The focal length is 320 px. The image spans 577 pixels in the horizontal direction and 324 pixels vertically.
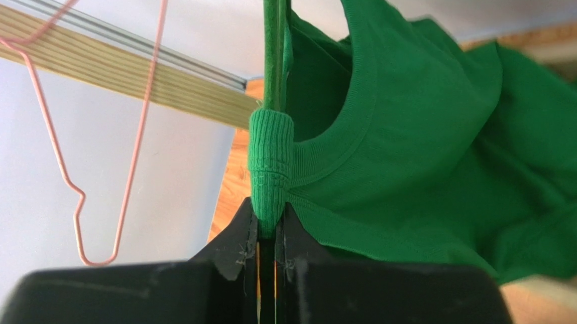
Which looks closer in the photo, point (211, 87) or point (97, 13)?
point (211, 87)

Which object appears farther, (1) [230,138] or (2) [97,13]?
(1) [230,138]

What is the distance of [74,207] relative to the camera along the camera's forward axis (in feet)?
2.693

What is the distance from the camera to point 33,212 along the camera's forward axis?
770 mm

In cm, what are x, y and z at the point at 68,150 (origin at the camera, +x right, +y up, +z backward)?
(-56.6, 3.1, -79.5)

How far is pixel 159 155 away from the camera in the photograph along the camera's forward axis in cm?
93.0

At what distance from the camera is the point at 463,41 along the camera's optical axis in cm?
46.0

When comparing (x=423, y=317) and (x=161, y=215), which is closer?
(x=423, y=317)

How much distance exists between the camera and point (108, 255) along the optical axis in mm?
884

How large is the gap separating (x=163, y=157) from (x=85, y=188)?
0.219m

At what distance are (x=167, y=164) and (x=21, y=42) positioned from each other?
2.221 feet

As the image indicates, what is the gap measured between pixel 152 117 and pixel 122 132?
0.303ft

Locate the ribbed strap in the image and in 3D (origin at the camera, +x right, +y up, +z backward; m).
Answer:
[268, 162], at (-0.007, 0.000, -0.117)

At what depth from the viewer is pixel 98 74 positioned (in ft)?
1.091

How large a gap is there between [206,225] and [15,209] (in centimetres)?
50.7

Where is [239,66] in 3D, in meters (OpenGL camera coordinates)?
(-0.137, 0.264, -0.888)

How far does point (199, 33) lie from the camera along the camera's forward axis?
0.710 metres

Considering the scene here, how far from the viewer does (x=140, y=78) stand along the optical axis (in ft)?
1.171
